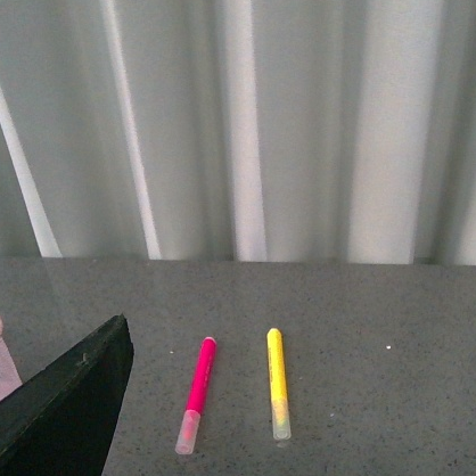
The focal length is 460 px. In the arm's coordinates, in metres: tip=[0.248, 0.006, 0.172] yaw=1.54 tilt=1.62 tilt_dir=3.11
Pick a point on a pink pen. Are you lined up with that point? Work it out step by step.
Pink pen: pixel (197, 395)
Spot straight below the gripper: below the picture
Offset right in the picture ~ -0.088 m
Offset up in the picture ~ 0.233 m
Picture right, in the arm's axes = (cos(yaw), sin(yaw)) = (cos(1.54), sin(1.54)) = (0.031, 1.000)
Picture up, in the arm's axes = (-sin(yaw), cos(yaw)) = (-1.000, 0.031)
Move = offset right * picture right + offset up * picture up = -0.088 * (0.031, 1.000) + 0.233 * (-1.000, 0.031) = (-0.236, -0.081) m
New position = tip + move = (0.248, 0.006) + (-0.236, -0.081) = (0.012, -0.075) m
Distance to move = sqrt((-0.236)**2 + (-0.081)**2) = 0.250 m
Lined up (within 0.02 m)? 0.250 >= 0.02, so no
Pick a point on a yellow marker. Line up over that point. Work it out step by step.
Yellow marker: pixel (278, 386)
Spot straight below the gripper: below the picture
Offset right in the picture ~ -0.011 m
Offset up in the picture ~ 0.245 m
Picture right, in the arm's axes = (cos(yaw), sin(yaw)) = (cos(1.54), sin(1.54)) = (0.031, 1.000)
Picture up, in the arm's axes = (-sin(yaw), cos(yaw)) = (-1.000, 0.031)
Move = offset right * picture right + offset up * picture up = -0.011 * (0.031, 1.000) + 0.245 * (-1.000, 0.031) = (-0.245, -0.003) m
New position = tip + move = (0.248, 0.006) + (-0.245, -0.003) = (0.003, 0.003) m
Distance to move = sqrt((-0.245)**2 + (-0.003)**2) = 0.245 m
Lined up before the move (within 0.02 m)? 0.245 >= 0.02, so no
